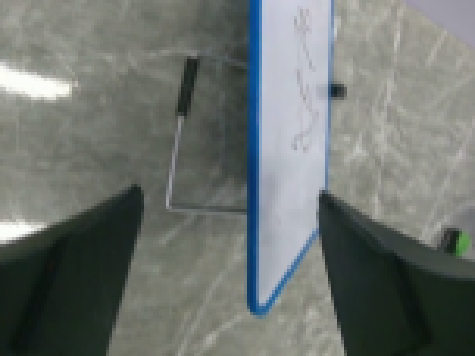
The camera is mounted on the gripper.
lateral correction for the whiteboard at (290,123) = right
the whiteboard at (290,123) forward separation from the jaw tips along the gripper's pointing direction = 8.0 cm
